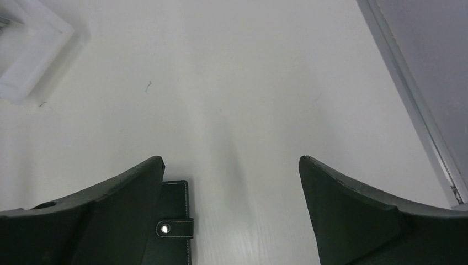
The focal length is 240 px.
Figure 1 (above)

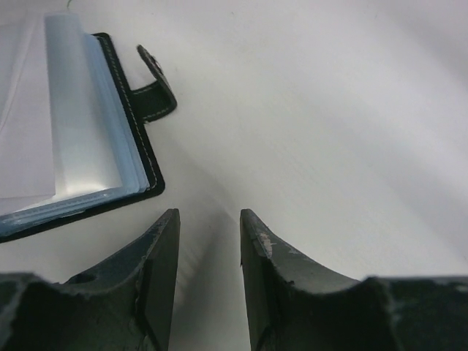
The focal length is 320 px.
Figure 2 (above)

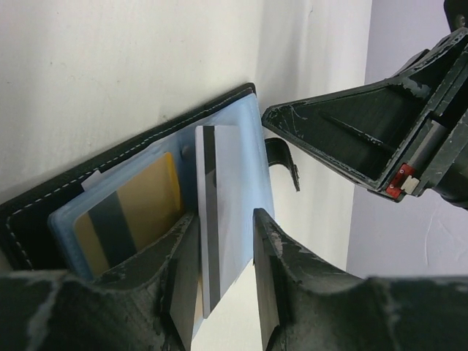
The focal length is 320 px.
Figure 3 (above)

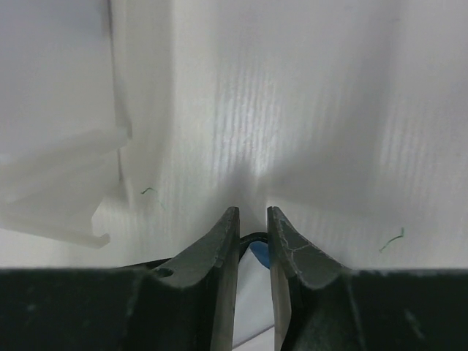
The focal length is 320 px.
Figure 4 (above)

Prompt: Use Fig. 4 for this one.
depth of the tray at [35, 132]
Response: about 12.7 cm

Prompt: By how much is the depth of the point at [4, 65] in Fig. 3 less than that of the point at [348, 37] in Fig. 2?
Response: 16.6 cm

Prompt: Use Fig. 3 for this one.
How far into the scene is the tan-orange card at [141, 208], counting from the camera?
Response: about 11.4 cm

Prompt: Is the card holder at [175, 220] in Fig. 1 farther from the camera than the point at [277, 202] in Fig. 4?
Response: yes

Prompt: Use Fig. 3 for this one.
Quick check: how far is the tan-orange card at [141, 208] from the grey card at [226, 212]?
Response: about 5.9 cm

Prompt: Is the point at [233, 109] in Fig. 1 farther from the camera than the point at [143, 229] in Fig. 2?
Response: yes

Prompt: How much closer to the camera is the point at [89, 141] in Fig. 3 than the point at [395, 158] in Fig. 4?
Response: 3.1 cm

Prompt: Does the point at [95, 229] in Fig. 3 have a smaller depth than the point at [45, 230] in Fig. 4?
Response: yes

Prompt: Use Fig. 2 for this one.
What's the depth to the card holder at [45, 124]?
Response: about 12.3 cm

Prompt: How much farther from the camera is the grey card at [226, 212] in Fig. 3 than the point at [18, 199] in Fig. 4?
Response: 4.4 cm

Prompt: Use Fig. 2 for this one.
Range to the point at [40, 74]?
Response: about 13.1 cm

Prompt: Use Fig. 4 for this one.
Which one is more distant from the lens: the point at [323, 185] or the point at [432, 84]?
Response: the point at [323, 185]

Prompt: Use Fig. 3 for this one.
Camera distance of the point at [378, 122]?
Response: about 19.2 cm

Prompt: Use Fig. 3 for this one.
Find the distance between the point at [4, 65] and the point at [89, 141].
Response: about 3.1 cm

